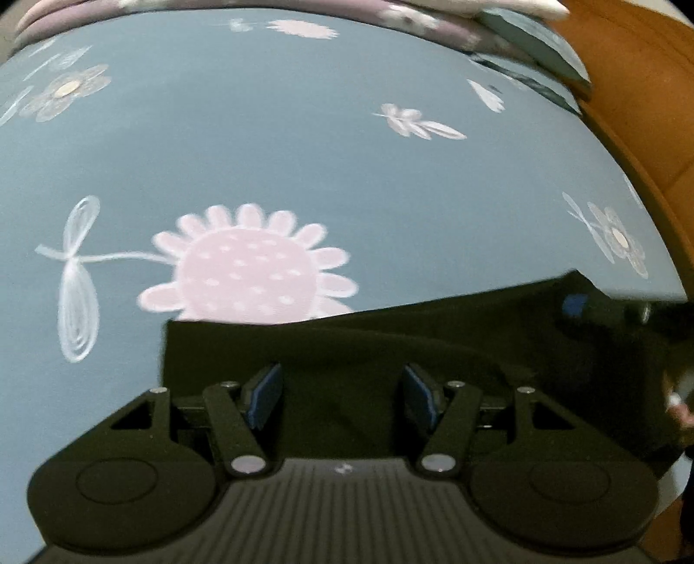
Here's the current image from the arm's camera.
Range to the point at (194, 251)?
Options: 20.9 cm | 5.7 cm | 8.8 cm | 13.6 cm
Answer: 20.9 cm
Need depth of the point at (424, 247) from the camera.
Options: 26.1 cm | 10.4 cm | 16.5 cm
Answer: 26.1 cm
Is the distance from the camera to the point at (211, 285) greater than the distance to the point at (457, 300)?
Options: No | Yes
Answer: No
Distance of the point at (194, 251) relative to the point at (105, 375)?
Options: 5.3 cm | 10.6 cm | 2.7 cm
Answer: 10.6 cm
